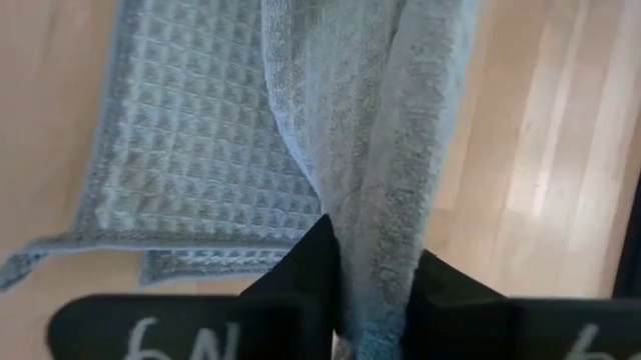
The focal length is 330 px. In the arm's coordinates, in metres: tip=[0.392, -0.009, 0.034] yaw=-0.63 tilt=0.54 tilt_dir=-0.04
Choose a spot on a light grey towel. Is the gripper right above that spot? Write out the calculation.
Light grey towel: pixel (366, 58)
Going straight down, the gripper lands at: (301, 214)
Error right in the picture ≈ -0.009 m, after correcting for the viewing angle (in raw pixels, the point is right of the landing spot)
Error up in the picture ≈ 0.051 m
Picture right, in the arm's axes = (cos(yaw), sin(yaw)) = (cos(-0.63), sin(-0.63)) = (0.808, -0.589)
Picture up, in the arm's axes = (-sin(yaw), cos(yaw)) = (0.589, 0.808)
Move = error right * picture right + error up * picture up = -0.009 * (0.808, -0.589) + 0.051 * (0.589, 0.808) = (0.023, 0.047) m
New position = tip + move = (0.392, -0.009) + (0.023, 0.047) = (0.415, 0.038) m
Length of the move = sqrt(0.023^2 + 0.047^2) = 0.052 m
Lined up (within 0.02 m)? 0.052 >= 0.02, so no
